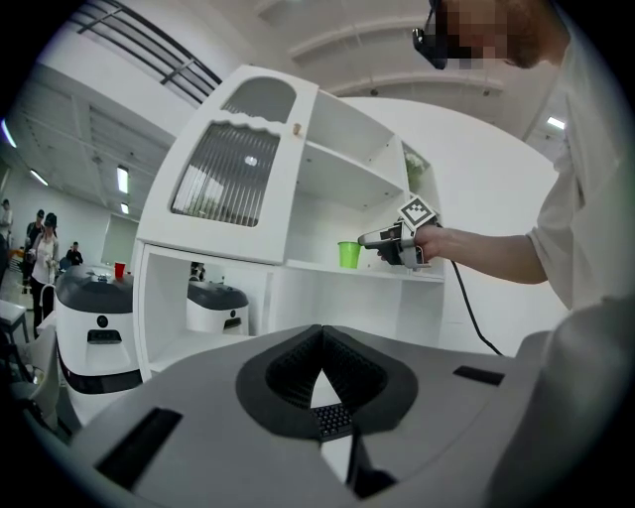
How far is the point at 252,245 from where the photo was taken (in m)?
0.26

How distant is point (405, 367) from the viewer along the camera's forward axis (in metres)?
0.05

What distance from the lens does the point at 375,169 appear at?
65.9 centimetres

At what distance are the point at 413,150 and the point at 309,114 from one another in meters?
0.55

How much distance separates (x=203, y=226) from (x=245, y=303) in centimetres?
105.4

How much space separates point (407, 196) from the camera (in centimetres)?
49.3

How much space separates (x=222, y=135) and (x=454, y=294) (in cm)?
115.6

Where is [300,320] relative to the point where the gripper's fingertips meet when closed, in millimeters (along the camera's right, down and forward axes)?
(-151, 472, 957)

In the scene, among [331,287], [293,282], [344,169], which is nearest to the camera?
[344,169]

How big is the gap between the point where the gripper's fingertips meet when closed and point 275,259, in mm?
193

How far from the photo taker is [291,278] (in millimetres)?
1175

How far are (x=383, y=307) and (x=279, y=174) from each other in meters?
0.86

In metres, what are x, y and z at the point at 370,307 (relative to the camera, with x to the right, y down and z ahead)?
(0.316, 0.342, 0.863)

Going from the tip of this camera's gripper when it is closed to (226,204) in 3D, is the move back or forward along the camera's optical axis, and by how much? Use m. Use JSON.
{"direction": "forward", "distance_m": 0.150}

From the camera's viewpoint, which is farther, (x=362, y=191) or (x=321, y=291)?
(x=321, y=291)

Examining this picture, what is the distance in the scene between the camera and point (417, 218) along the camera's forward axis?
11.76 inches

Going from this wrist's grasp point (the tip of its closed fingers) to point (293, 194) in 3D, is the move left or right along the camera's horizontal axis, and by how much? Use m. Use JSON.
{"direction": "left", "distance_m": 0.063}

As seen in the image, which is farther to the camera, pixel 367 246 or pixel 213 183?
pixel 367 246

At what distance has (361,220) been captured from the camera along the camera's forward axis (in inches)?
27.39

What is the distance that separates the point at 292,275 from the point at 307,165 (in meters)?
0.89

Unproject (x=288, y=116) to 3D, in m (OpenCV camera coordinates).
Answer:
(-0.084, -0.370, 0.323)

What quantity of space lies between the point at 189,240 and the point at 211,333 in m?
0.36

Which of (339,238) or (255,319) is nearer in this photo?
(339,238)

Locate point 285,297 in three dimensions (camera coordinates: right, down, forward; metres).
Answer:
(-0.273, 0.369, 1.165)

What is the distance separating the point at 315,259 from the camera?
586 millimetres

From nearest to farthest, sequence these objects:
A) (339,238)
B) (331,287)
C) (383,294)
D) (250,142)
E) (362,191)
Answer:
(250,142) → (362,191) → (339,238) → (383,294) → (331,287)

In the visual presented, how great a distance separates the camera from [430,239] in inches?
11.22
